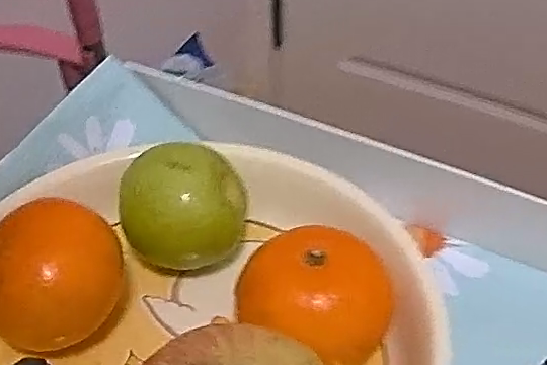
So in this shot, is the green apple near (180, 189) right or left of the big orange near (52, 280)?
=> right
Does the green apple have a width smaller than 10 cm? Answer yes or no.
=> yes
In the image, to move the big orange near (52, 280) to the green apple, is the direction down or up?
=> up
